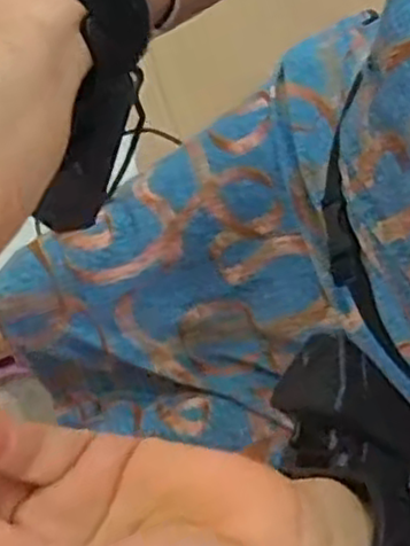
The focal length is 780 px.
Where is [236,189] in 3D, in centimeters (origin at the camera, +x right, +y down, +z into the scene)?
(2.4, -6.4, 59.2)

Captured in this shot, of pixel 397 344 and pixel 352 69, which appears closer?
pixel 397 344

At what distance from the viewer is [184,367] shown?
661mm

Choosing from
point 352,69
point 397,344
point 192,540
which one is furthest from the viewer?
point 352,69

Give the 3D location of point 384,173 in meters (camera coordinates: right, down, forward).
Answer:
(0.091, -0.051, 0.389)

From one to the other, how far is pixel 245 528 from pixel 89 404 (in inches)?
22.06

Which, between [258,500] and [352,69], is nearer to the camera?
[258,500]

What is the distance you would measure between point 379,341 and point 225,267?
172 millimetres

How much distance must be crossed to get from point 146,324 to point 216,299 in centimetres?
7.2

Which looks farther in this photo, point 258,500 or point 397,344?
point 397,344

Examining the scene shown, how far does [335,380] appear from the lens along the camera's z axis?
276 millimetres

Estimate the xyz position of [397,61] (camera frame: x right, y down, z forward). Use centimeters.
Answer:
(7.6, -8.2, 29.2)

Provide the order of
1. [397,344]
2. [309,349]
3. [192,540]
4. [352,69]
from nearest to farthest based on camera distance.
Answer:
1. [192,540]
2. [309,349]
3. [397,344]
4. [352,69]

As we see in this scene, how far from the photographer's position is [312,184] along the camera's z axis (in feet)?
1.689

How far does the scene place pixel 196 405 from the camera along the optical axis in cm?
62.6

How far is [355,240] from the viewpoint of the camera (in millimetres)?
460

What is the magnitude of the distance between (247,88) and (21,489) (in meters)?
0.487

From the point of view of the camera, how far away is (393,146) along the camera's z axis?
14.78 inches

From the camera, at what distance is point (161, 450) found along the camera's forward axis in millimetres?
256

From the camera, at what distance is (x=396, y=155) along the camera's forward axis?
0.368 meters

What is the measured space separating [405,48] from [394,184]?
0.102 meters

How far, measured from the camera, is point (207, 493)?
0.792 feet

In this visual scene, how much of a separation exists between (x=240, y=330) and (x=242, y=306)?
0.062 ft
